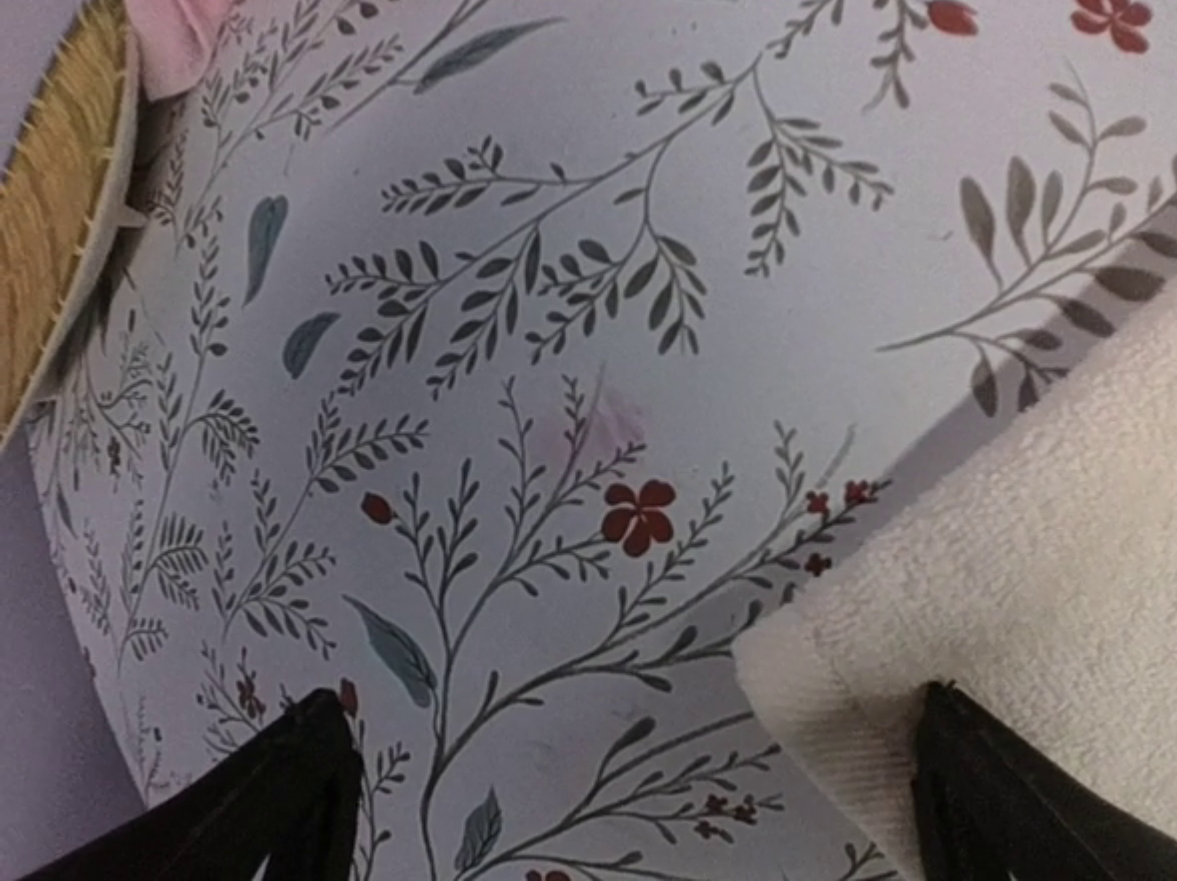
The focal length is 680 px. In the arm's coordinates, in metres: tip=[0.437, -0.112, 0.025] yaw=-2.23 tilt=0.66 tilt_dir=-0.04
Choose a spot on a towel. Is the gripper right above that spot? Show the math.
Towel: at (1086, 576)
Going straight down, the gripper lands at: (687, 690)
Gap right in the image ~ 0.066 m
Gap up in the image ~ 0.023 m
Image right, in the arm's axes = (cos(yaw), sin(yaw)) = (cos(-2.23), sin(-2.23)) = (-0.612, -0.790)
Image up, in the arm's axes = (-sin(yaw), cos(yaw)) = (0.790, -0.612)
Move = gap right * image right + gap up * image up = 0.066 * (-0.612, -0.790) + 0.023 * (0.790, -0.612) = (-0.022, -0.066) m
New position = tip + move = (0.437, -0.112) + (-0.022, -0.066) = (0.415, -0.178) m
Distance to move = sqrt((-0.022)**2 + (-0.066)**2) = 0.070 m
Lined up (within 0.02 m)? 0.070 >= 0.02, so no
